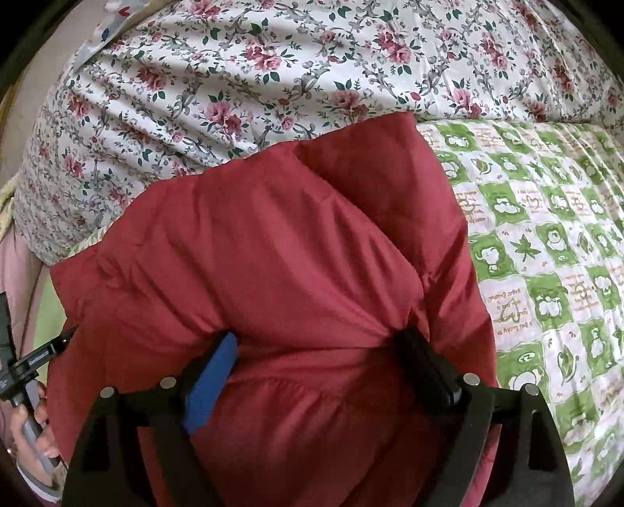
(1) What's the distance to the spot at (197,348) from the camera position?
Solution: Approximately 10.5 cm.
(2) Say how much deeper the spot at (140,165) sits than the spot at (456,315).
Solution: Something like 14.9 cm.
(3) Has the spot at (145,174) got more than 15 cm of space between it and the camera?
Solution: Yes.
